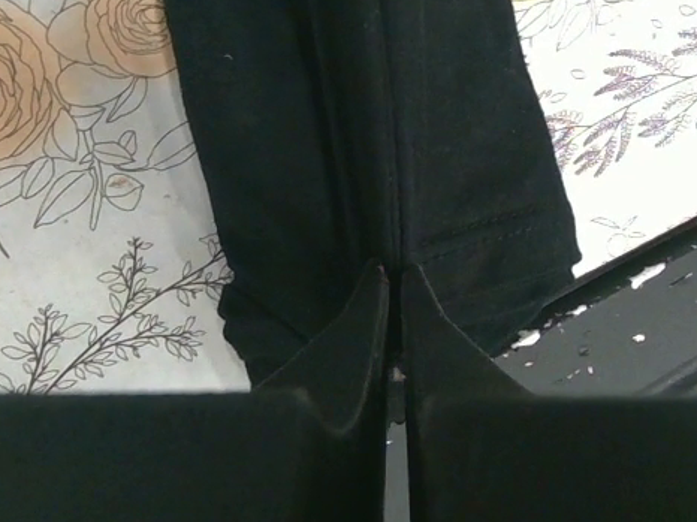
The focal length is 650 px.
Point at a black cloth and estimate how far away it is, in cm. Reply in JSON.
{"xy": [364, 108], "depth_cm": 15.9}
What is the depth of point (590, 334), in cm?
21.3
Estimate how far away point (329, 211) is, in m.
0.170
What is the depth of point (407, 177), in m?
0.163
